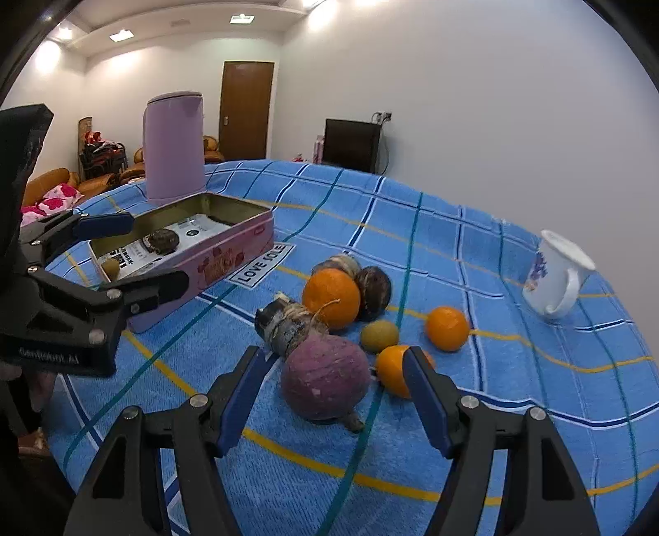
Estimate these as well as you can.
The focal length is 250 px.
The depth of pixel (143, 243) is twenty-six centimetres.
From the look of it, pixel (438, 360) is eighteen centimetres from the camera.
Pixel (452, 208) appears at a camera distance of thirty-eight centimetres.
Pixel (309, 115) and pixel (464, 277) differ in depth, and the closer of them is pixel (464, 277).
Measured from the camera, pixel (311, 119) is two hundred forty-nine centimetres away.
